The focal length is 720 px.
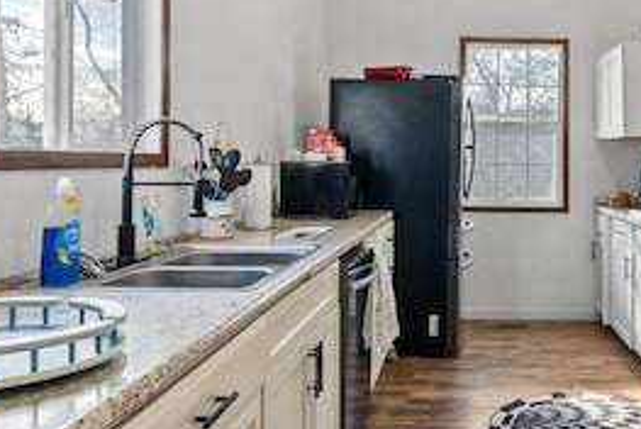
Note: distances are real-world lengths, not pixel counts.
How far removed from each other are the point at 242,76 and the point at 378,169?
119 cm

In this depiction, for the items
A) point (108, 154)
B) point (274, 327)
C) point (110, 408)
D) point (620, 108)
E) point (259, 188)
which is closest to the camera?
point (110, 408)

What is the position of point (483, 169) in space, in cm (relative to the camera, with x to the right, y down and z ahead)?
(125, -34, 534)

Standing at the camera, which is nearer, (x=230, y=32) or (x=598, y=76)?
(x=230, y=32)

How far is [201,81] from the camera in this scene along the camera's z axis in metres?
2.97

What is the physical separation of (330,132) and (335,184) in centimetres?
55

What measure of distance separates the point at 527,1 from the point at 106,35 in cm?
361

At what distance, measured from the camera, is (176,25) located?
271cm

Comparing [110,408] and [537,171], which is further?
[537,171]

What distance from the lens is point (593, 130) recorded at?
16.6 feet

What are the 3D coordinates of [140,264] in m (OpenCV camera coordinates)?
(-0.47, 0.13, 2.16)

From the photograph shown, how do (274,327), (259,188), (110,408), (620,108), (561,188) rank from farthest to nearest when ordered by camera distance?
1. (561,188)
2. (620,108)
3. (259,188)
4. (274,327)
5. (110,408)

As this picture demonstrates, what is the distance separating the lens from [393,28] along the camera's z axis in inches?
209

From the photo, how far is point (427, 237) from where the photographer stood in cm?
433

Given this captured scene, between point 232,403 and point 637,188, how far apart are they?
14.5 ft

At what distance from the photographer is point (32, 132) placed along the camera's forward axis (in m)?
2.07

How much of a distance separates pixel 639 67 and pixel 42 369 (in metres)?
4.16

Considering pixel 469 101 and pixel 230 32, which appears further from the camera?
pixel 469 101

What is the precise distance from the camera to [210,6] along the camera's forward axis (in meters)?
3.05

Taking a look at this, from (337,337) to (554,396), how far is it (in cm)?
160

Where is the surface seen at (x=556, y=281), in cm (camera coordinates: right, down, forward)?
(177, 50, 519)

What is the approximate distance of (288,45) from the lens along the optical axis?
4.35 m

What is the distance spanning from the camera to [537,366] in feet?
13.3
